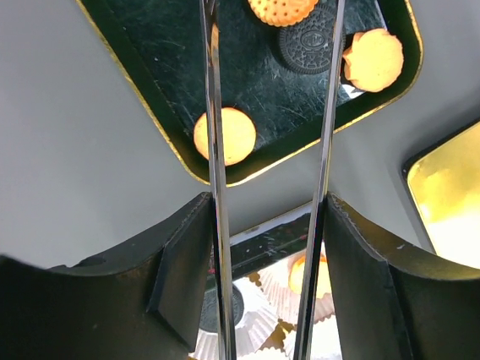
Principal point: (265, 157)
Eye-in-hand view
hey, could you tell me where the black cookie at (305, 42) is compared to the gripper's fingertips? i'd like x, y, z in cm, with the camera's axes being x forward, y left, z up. (6.8, -2.6, 9.5)
